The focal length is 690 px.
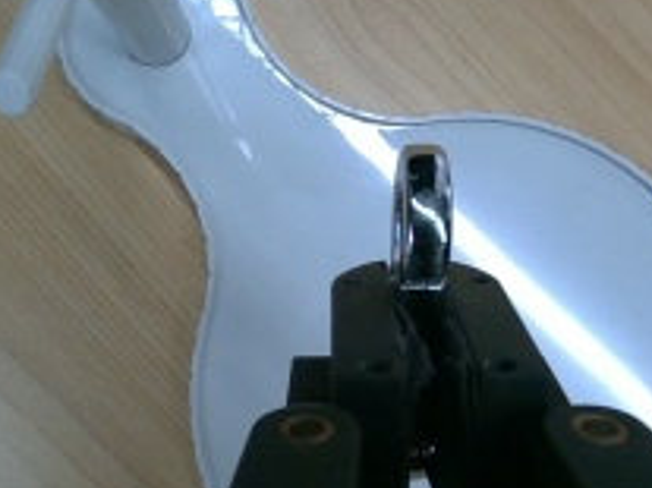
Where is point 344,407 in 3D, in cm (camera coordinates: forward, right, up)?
(7.8, 0.2, -1.9)

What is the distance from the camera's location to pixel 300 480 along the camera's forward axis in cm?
6.4

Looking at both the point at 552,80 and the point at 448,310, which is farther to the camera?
the point at 552,80

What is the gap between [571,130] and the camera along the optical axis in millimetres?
222

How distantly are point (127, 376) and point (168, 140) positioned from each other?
0.243 feet

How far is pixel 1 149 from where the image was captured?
0.221 m

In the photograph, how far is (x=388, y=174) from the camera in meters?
0.213

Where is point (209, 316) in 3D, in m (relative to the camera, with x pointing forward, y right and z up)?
(0.208, -0.035, -0.022)

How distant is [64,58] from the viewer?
212 mm

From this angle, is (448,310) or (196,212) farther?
(196,212)

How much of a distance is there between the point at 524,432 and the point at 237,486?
0.034 m

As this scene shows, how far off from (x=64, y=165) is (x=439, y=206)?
15.7cm

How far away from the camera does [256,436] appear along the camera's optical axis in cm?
7.1

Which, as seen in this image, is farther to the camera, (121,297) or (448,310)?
(121,297)

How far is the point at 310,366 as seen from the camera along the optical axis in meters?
0.096

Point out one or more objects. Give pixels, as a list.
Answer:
- shiny silver ring [420, 215]

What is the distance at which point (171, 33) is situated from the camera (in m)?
0.196

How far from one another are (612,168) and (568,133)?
0.018 meters
